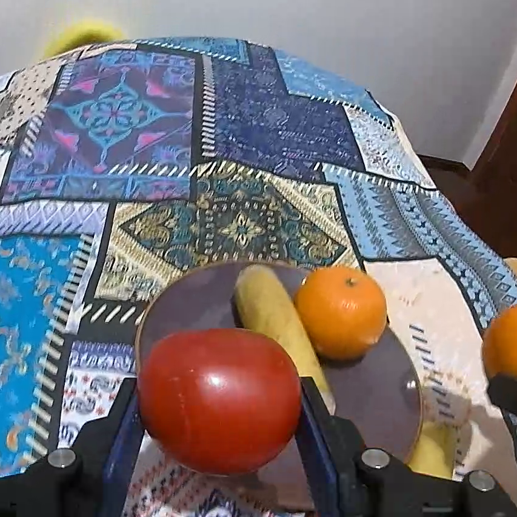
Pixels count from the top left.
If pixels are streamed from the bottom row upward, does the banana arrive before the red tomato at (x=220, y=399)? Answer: no
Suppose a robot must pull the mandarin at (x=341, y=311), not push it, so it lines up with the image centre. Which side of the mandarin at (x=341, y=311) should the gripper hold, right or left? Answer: left
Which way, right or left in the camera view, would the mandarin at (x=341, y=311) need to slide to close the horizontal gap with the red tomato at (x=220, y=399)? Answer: left
